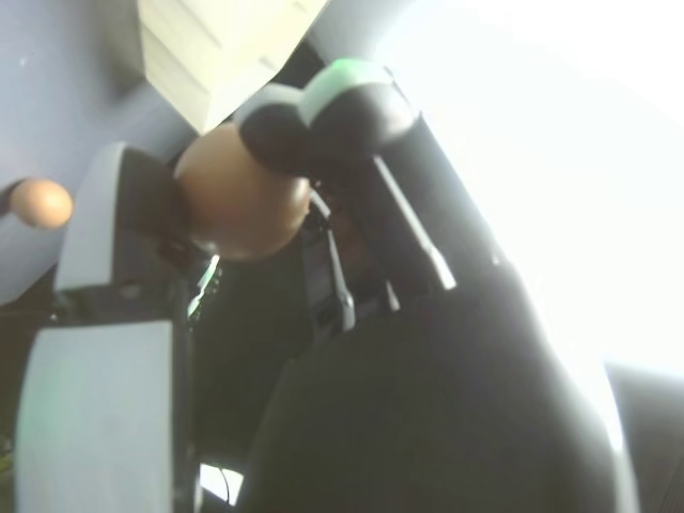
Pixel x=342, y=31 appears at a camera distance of 49.8 cm.
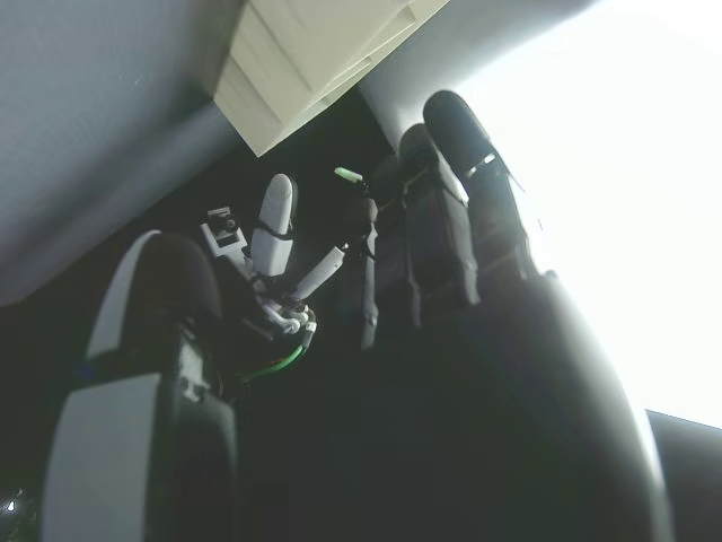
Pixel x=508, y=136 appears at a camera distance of 51.3 cm.
